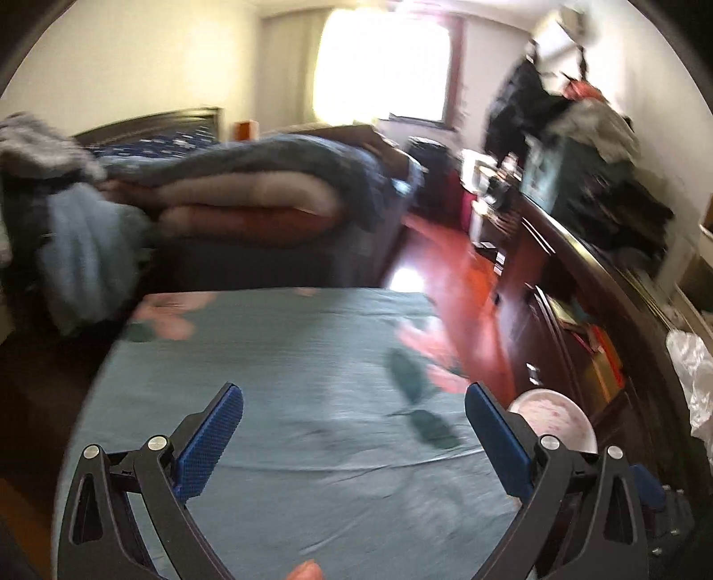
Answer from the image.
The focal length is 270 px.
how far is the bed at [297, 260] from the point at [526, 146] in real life Around 54.4 inches.
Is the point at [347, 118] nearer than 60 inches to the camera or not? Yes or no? no
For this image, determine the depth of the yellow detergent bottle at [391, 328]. I can't tell, because I don't see any yellow detergent bottle.
